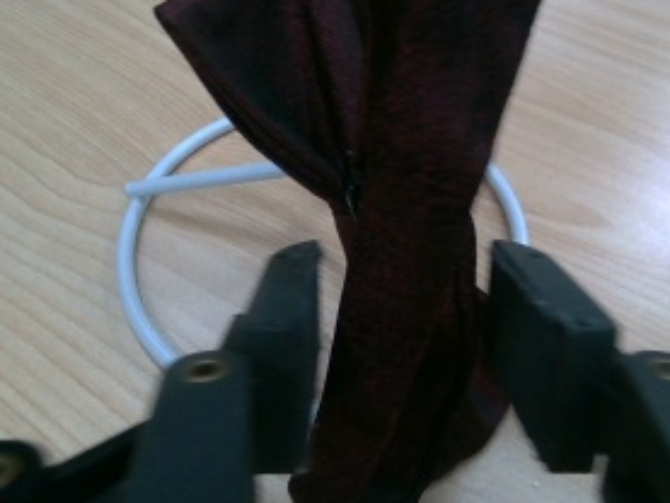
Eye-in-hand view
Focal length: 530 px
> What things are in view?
A dark red cloth, a pale ring with a rod, black gripper fingers, and a wood-grain surface
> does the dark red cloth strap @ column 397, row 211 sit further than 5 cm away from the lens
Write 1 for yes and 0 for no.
1
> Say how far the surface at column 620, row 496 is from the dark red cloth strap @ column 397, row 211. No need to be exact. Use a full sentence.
The 3D distance between the surface at column 620, row 496 and the dark red cloth strap @ column 397, row 211 comes to 5 cm.
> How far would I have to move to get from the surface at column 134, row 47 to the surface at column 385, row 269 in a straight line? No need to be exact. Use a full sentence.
The distance separating the surface at column 134, row 47 and the surface at column 385, row 269 is roughly 22 cm.
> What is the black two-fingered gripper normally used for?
It is used to grasp and hold objects.
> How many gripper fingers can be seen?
Two
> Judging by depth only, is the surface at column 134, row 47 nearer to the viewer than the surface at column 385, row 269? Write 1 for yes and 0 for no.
0
